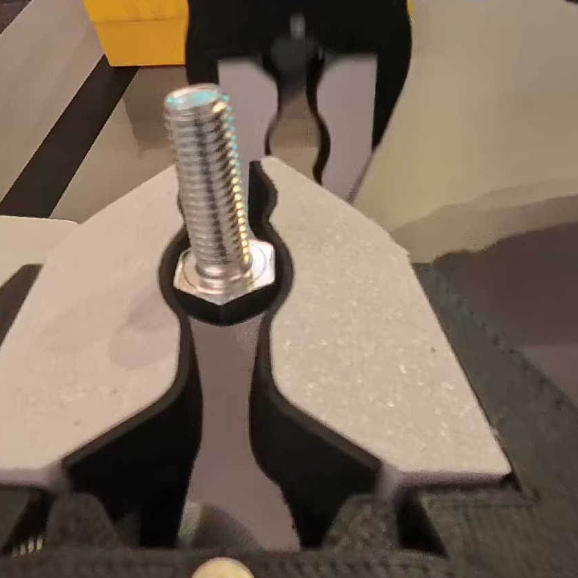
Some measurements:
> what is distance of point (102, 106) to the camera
About 47.4 cm
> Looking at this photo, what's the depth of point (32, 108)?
About 47.5 cm
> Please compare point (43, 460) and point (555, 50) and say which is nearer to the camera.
Point (43, 460)
